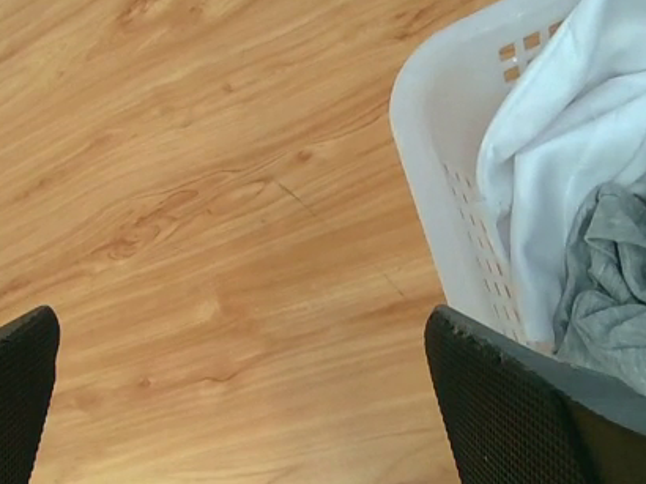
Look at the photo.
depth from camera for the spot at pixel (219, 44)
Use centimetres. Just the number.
43.7
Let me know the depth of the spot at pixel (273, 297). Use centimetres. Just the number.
37.8
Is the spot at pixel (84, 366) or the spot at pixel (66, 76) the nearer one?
spot at pixel (84, 366)
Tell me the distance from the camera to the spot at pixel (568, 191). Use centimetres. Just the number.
26.9
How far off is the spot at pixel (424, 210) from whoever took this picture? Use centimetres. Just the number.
24.6
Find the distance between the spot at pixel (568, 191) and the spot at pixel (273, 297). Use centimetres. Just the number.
18.1
